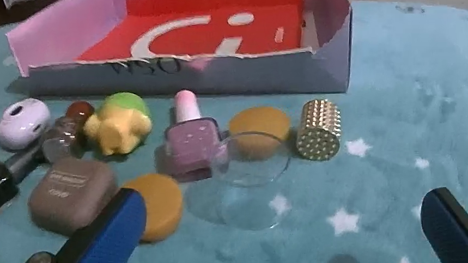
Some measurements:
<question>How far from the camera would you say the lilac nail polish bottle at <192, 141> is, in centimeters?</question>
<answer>about 18.6 centimeters</answer>
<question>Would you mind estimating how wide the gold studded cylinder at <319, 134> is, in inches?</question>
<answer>about 1.0 inches</answer>
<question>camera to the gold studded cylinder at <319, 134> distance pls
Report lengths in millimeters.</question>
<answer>about 187 millimeters</answer>
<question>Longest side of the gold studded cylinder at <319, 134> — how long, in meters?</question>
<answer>about 0.037 meters</answer>
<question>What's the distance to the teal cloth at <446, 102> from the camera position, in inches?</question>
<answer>about 9.5 inches</answer>
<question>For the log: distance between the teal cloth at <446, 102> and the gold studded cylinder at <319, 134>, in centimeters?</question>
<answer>about 12.2 centimeters</answer>
